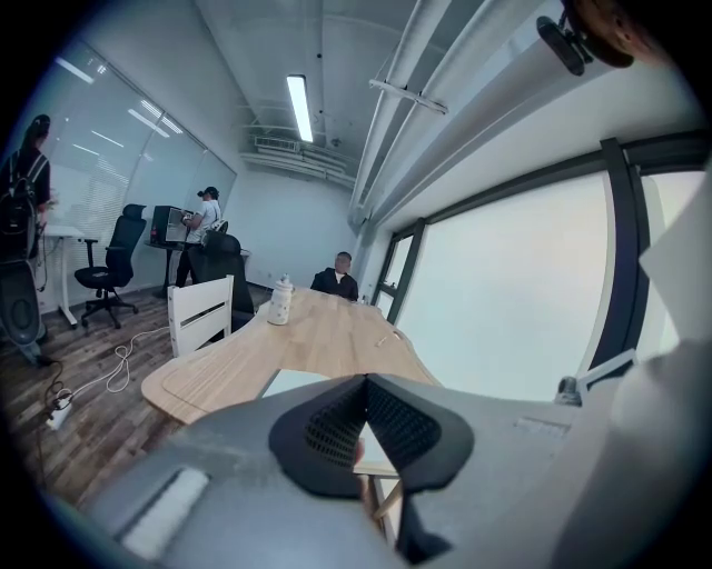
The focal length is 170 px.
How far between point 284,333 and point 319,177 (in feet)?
11.355

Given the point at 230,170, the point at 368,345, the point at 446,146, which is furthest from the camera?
the point at 230,170

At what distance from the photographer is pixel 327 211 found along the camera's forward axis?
3.321 meters

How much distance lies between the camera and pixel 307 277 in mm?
3428

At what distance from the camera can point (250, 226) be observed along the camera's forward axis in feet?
10.214

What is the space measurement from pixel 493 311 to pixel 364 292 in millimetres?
1996

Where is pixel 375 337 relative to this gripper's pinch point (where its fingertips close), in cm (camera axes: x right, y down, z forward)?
(7.1, 18.6, 67.1)

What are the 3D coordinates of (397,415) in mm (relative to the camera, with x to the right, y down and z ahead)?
(20, 65, 73)

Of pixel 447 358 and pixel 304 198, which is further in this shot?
pixel 304 198

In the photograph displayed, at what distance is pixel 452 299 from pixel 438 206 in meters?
0.809

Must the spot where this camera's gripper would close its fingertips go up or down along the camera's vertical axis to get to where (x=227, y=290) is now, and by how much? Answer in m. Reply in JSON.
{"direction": "up", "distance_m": 0.039}

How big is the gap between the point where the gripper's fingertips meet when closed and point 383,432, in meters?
0.045

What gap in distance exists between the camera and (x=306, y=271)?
341.1 cm

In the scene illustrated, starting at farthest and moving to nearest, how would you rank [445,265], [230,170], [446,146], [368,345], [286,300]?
[230,170]
[445,265]
[446,146]
[368,345]
[286,300]

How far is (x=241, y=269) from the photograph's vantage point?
1140 mm

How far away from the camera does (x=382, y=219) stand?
2301 mm

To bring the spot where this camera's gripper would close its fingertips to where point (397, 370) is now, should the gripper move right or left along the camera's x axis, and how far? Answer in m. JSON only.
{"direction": "right", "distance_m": 0.123}

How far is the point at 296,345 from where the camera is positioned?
509mm

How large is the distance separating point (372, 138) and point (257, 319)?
1.355 m

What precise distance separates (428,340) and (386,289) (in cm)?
112.9

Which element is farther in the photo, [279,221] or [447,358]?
[279,221]

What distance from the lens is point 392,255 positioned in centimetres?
253.2

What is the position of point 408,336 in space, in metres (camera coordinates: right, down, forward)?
(0.477, 0.468, 1.537)

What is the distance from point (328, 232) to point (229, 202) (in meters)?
2.378

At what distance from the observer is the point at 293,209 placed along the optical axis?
3.210m

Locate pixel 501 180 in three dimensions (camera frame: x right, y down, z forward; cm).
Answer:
(80.0, -60.4, 67.9)

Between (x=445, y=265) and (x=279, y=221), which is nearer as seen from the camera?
(x=445, y=265)
